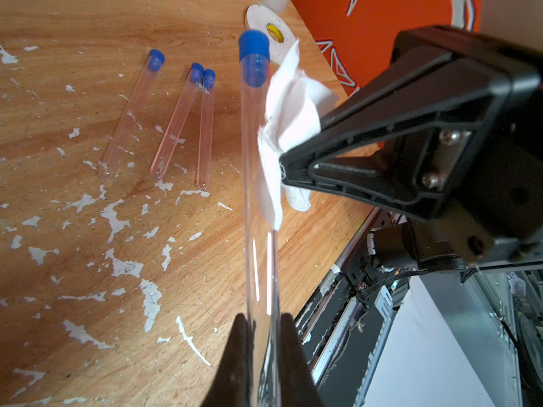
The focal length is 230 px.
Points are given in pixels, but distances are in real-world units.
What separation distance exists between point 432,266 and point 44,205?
16.82 inches

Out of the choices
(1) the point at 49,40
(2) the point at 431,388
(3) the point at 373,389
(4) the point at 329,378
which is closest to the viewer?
(1) the point at 49,40

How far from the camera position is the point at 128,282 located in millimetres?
189

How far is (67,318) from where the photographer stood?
0.534ft

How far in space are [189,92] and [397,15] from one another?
0.509 meters

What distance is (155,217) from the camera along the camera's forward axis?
21.6 centimetres

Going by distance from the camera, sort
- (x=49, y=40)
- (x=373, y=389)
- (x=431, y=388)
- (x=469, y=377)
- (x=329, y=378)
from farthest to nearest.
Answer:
(x=469, y=377) → (x=431, y=388) → (x=373, y=389) → (x=329, y=378) → (x=49, y=40)

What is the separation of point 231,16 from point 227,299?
423 mm

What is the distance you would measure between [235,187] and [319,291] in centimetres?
17.2

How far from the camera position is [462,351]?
0.467m

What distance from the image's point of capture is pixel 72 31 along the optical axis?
0.224 m

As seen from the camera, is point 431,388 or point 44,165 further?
point 431,388

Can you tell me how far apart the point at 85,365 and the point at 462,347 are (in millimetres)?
627

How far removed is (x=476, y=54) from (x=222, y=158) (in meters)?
0.239

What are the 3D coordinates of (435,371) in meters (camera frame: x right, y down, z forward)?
(0.276, 0.265, 0.395)

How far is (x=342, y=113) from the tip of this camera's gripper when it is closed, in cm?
9.2

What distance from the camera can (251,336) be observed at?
85mm

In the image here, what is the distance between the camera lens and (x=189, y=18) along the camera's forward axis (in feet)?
1.065

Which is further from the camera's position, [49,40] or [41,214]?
[49,40]

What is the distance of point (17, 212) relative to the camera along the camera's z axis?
6.44 inches

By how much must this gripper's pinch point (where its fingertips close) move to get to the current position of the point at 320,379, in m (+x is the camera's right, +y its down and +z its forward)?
(0.057, 0.139, 0.169)

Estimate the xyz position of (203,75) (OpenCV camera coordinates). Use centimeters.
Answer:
(-9.1, -16.1, 30.0)

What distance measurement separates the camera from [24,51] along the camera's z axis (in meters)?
0.195

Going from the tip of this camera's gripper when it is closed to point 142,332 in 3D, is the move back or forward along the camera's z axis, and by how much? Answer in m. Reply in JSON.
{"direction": "forward", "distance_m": 0.088}

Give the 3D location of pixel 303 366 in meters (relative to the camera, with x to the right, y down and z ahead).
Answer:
(0.009, 0.045, 0.070)

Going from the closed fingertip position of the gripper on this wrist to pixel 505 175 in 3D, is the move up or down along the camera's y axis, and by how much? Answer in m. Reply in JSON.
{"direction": "up", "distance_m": 0.059}

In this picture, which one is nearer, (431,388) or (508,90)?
(508,90)
